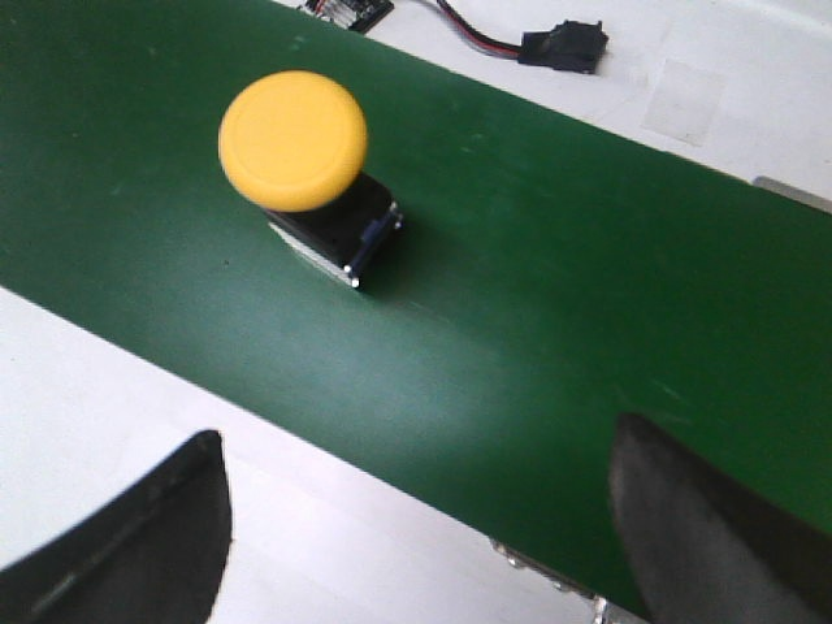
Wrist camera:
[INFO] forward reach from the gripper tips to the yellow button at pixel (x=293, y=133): 6.1cm
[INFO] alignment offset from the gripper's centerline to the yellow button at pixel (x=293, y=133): 3.2cm left, 5.4cm up
